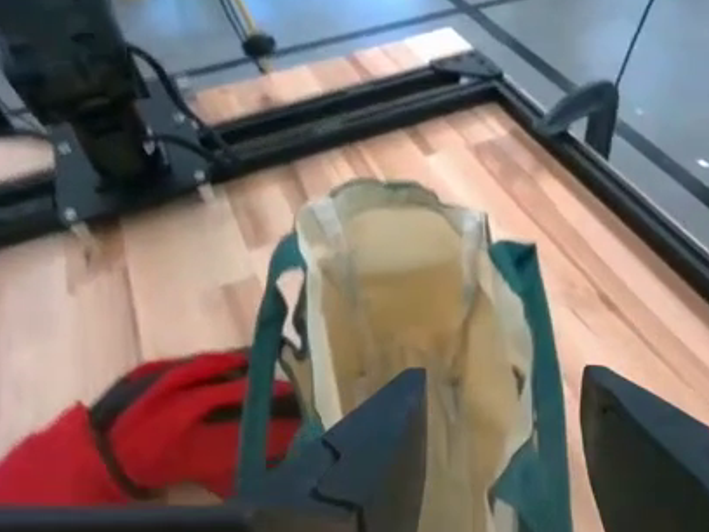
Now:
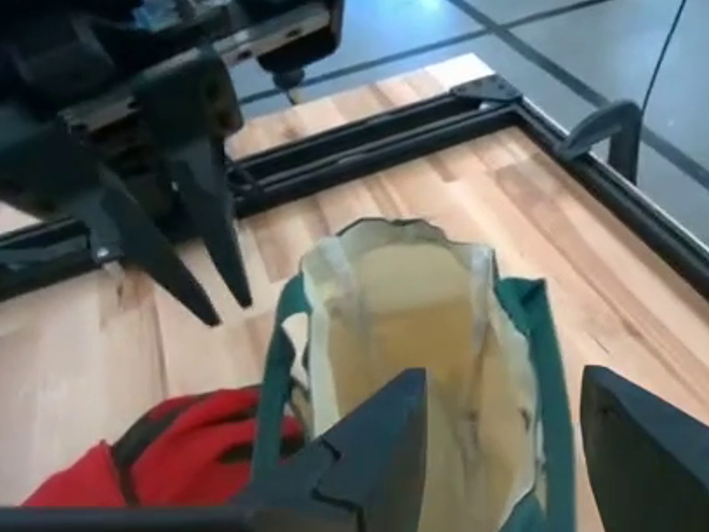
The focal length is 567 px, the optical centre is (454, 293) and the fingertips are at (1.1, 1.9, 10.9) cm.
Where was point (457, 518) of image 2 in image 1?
[442, 483]
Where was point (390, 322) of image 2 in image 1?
[378, 284]
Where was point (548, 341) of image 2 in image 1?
[540, 302]
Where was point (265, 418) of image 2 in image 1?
[254, 381]
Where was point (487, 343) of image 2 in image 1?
[475, 309]
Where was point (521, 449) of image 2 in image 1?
[515, 407]
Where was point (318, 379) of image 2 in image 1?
[314, 337]
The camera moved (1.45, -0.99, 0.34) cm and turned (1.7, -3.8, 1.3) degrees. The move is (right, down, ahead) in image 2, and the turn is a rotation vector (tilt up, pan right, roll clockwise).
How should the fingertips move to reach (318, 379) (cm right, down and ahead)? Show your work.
Same point in image 1: (314, 337)
Lens distortion: small
Without the rotation = (314, 337) rotated by (-1.7, 3.8, -1.3) degrees = (354, 356)
Disparity in x = 354 − 318 = 36 px
Pixels from centre = 354 − 454 = -100 px
Depth = (focal length × move right − pixels from centre × move ahead) / disparity = (567 × 1.45 − (-100) × 0.34) / 36 = (822.15 − (-34)) / 36 = 856.15 / 36 = 23.8 cm
Right of the camera = (x − centre x) × depth / focal length = (318 − 454) × 23.8 / 567 = -5.7 cm
Down from the camera = (y − centre y) × depth / focal length = (379 − 293) × 23.8 / 567 = 3.6 cm
From the fingertips = (right, down, depth) − fingertips = (-5.7, 3.6, 23.8) − (1.1, 1.9, 10.9) = (-6.8, 1.7, 12.9) cm
Between the fingers? no
